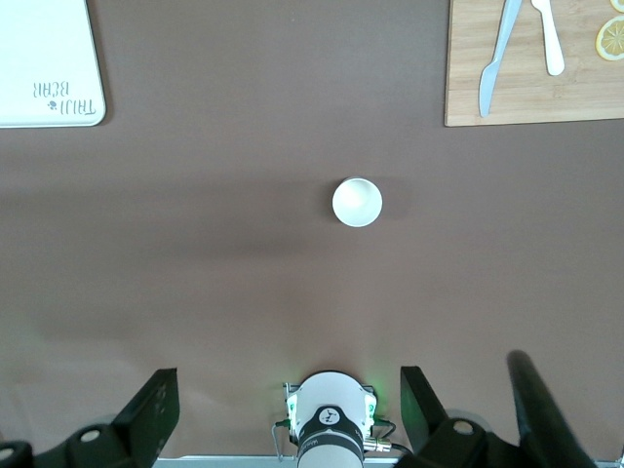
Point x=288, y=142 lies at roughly sixty-four centimetres from the camera.
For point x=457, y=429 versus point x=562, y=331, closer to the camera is point x=457, y=429.
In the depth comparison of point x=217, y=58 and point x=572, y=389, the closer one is point x=217, y=58.
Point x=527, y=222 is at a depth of sixty-six centimetres.
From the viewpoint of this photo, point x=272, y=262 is seventy-one centimetres away.
